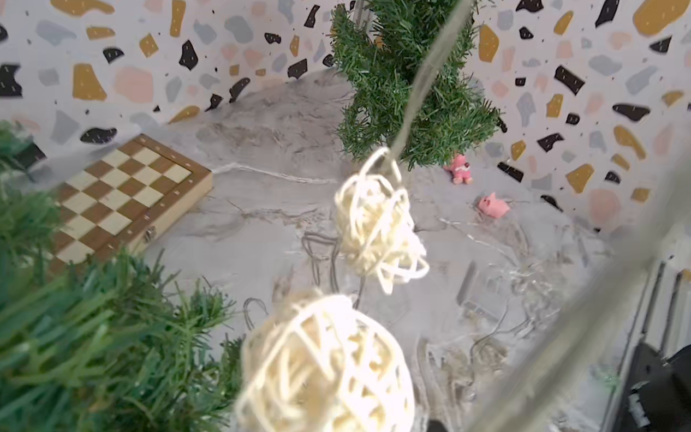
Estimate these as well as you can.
**Please identify which of the surface at (410, 12) and the surface at (8, 88) is nearest the camera.
[A] the surface at (410, 12)
[B] the surface at (8, 88)**
A

**Please identify which of the surface at (451, 52) and the surface at (107, 149) is nearest the camera.
[A] the surface at (451, 52)
[B] the surface at (107, 149)**
A

**Please identify which of the surface at (558, 411) and the surface at (523, 275) is nearest the camera.
[A] the surface at (523, 275)
[B] the surface at (558, 411)**
B

**Please report the distance between the lens and the surface at (500, 3).
[A] 139 cm
[B] 66 cm**
B

